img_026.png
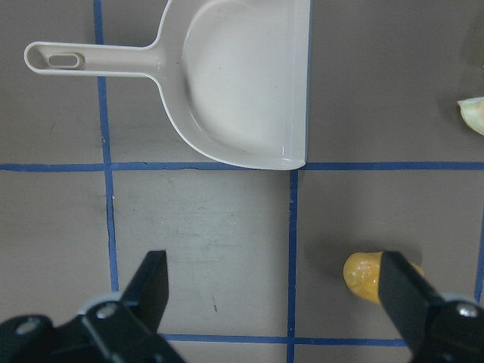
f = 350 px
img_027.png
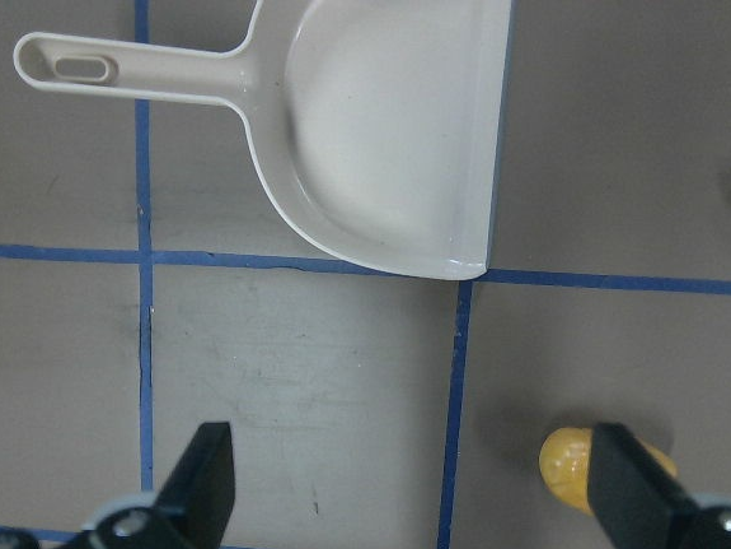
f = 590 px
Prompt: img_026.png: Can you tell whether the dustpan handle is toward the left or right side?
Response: left

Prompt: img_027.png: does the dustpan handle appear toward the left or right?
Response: left

